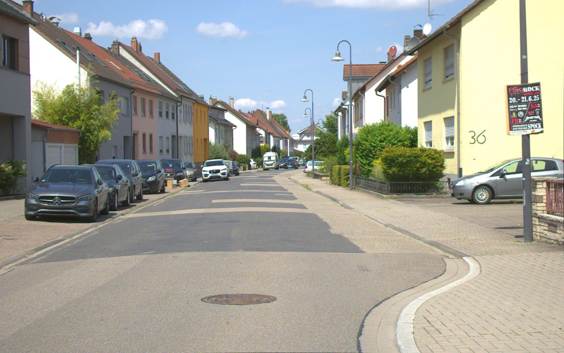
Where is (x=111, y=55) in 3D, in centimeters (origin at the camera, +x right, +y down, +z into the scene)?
(-1263, -874, 7537)

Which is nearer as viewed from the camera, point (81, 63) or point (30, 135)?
point (30, 135)

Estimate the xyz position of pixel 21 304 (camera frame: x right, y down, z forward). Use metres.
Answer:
(-2.88, 1.45, 11.21)

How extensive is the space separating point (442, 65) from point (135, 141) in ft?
104

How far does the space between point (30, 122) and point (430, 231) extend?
2825cm

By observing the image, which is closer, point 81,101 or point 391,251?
point 391,251

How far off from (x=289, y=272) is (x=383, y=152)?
34.1m

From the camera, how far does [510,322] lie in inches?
368

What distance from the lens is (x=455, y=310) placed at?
1023cm

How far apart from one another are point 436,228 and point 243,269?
980cm

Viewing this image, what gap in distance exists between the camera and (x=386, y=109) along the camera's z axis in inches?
2831

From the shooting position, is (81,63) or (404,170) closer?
(404,170)

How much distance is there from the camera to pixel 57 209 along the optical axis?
26.0 meters

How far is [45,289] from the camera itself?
12720mm

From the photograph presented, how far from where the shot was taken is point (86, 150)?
55.6 m

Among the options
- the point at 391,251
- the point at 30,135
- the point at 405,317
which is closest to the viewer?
the point at 405,317

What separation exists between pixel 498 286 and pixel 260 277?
10.0 feet

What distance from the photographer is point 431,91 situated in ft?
152

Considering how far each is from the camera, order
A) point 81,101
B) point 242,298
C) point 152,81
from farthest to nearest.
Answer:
point 152,81
point 81,101
point 242,298

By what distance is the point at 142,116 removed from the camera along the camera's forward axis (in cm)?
7018

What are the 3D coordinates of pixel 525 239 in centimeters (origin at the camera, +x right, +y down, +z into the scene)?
(454, 123, 1867)

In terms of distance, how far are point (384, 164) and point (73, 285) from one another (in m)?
29.7

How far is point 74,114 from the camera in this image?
56887mm
